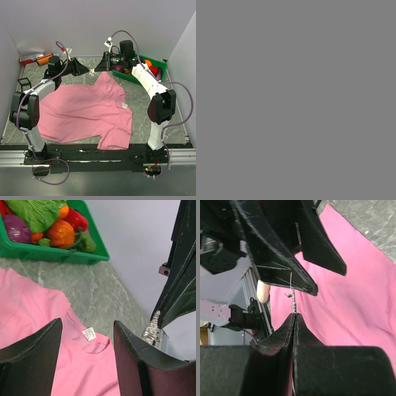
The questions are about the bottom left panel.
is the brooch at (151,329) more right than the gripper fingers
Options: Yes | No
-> Yes
